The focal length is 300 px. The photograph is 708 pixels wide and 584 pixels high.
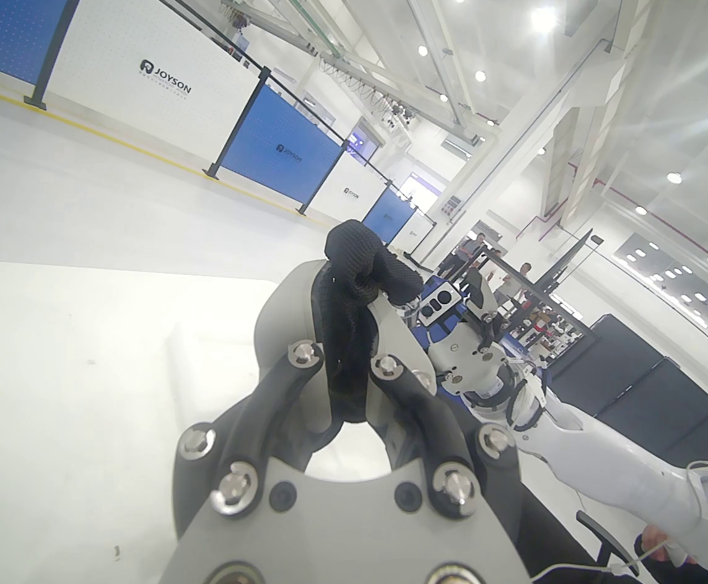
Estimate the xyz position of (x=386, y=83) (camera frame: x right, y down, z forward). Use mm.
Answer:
(636, -4043, 5651)

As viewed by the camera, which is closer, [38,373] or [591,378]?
[38,373]

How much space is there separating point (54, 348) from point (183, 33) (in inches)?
123.11

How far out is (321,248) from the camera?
3727 mm

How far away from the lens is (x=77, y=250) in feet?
4.27

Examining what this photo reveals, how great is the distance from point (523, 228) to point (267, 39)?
19.318 feet

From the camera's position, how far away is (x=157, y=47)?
7.384ft

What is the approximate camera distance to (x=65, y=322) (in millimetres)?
353

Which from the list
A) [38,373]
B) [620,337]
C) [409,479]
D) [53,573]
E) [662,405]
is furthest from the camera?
[620,337]

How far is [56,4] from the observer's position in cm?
170.3

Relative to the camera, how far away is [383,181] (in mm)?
5102

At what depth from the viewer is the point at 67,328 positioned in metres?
0.35

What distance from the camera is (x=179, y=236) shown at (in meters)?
1.97

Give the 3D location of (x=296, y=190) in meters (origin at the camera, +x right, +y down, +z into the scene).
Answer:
(-0.788, -1.391, 4.050)

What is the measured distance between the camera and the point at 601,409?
4.900 ft

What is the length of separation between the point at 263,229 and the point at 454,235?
283.8 centimetres

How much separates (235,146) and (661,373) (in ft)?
12.77

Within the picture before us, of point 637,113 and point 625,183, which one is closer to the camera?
point 637,113

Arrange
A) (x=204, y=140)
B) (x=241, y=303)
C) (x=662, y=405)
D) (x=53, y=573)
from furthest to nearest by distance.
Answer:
(x=204, y=140) → (x=662, y=405) → (x=241, y=303) → (x=53, y=573)

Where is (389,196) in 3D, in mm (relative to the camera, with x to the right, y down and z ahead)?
(650, -1735, 5377)

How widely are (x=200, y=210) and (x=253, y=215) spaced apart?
748 mm

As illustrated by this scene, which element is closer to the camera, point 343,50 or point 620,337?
point 620,337

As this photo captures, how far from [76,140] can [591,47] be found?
484.8 centimetres
